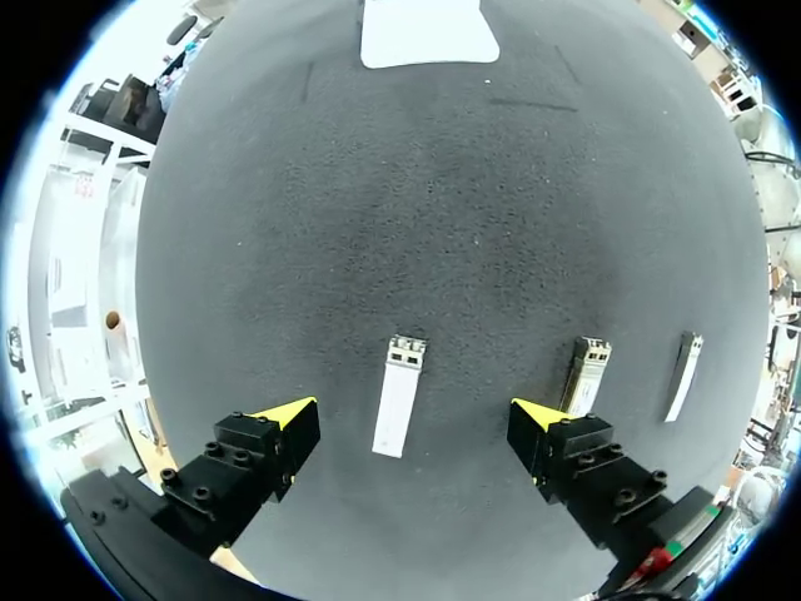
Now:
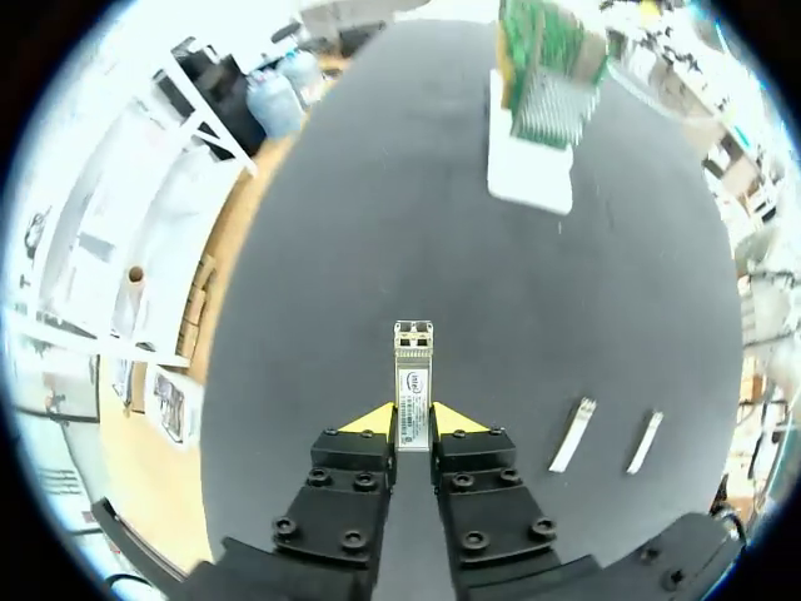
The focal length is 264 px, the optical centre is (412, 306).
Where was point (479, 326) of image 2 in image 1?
[384, 259]
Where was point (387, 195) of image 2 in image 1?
[239, 133]
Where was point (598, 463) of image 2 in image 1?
[624, 422]
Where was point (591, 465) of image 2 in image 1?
[614, 427]
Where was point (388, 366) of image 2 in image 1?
[280, 354]
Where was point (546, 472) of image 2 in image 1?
hidden
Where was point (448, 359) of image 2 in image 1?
[350, 325]
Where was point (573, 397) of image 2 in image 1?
[571, 342]
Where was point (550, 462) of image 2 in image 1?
hidden
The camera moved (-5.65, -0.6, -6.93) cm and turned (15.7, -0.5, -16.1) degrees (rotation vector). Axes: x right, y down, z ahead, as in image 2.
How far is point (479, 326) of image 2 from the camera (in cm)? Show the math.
Same point in image 1: (384, 259)
Lens distortion: small
Corrected for the turn = (384, 259) rotated by (-15.7, 0.5, 16.1) degrees = (391, 325)
Disparity in x = 391 - 479 = -88 px
Pixels from centre = 391 - 412 = -21 px
Depth = (focal length × move right - pixels from centre × move ahead) / disparity = (264 × (-5.65) - (-21) × (-6.93)) / (-88) = (-1491.6 - 145.53) / (-88) = -1637.13 / (-88) = 18.6 cm
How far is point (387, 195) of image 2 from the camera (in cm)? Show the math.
Same point in image 1: (239, 133)
Lens distortion: too large to triangulate
Estimated depth ≈ 21.2 cm
